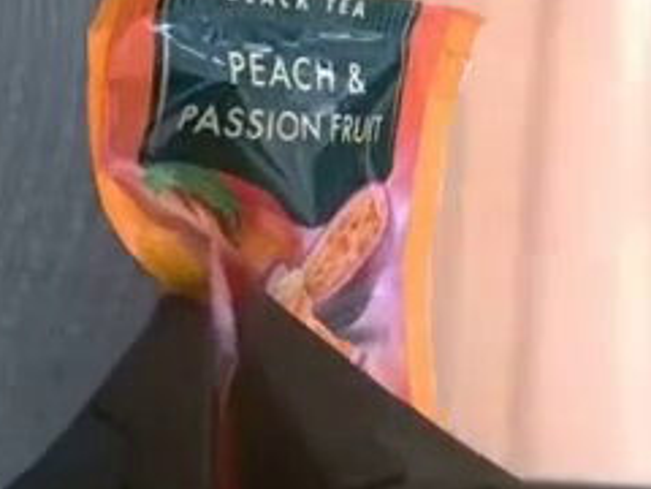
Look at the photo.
In camera coordinates, the peach tea sachet at x=283, y=156 has a depth of five inches.
The 3D distance between the peach tea sachet at x=283, y=156 and the point at x=389, y=468 comes to two inches.
The nearer to the camera, of the point at x=242, y=131 and the point at x=570, y=120, is the point at x=242, y=131.
